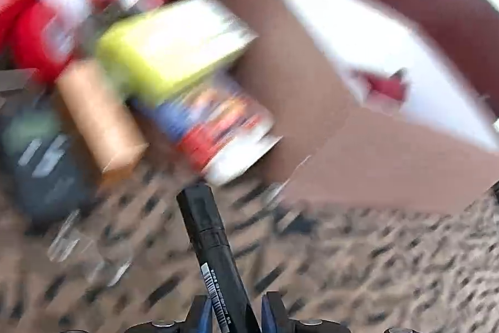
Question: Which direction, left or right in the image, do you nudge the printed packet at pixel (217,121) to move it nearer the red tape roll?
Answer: Left

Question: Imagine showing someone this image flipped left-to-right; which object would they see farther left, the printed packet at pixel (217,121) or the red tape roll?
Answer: The printed packet

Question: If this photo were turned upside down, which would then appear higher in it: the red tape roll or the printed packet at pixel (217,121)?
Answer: The printed packet

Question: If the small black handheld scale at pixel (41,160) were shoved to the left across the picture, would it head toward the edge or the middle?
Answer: The edge

